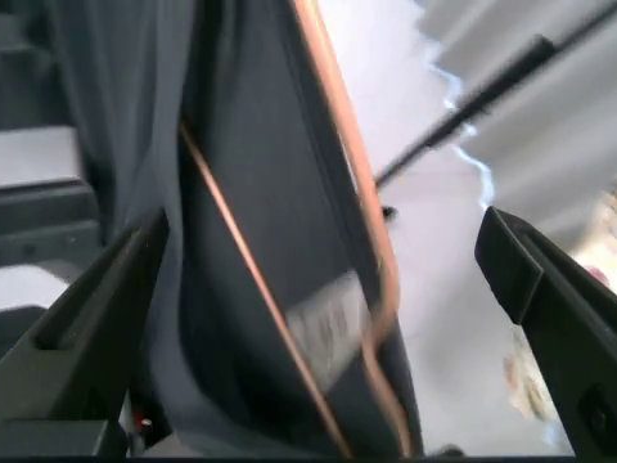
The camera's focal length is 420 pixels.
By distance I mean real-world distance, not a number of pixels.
Input: Between pixel (469,385) and pixel (381,75), how far is it?
Output: about 1.09 m
Input: Give me the range from the camera to pixel (463,338).
Output: about 1.31 m
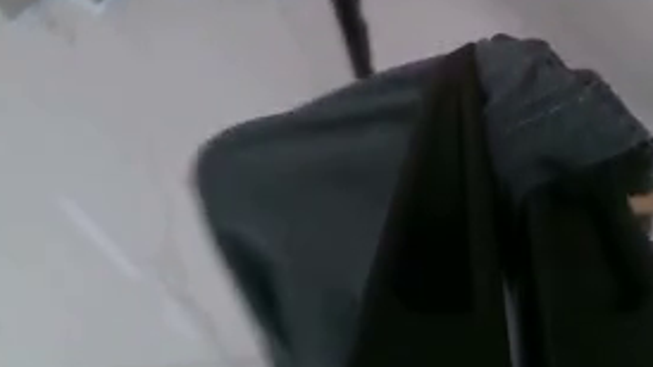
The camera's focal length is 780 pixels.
Input: Between pixel (79,165) and pixel (1,89), how far is it?
Output: about 0.26 m
Input: Give me the range from the camera to pixel (1,89).
Output: about 1.54 m
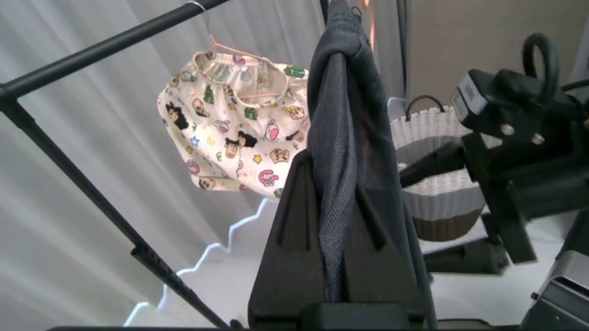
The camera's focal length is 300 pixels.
Input: Between pixel (93,75) and pixel (173,191), how far is it?
Output: about 0.57 m
Input: Give me the range from the camera to pixel (17,168).
Output: about 0.97 m
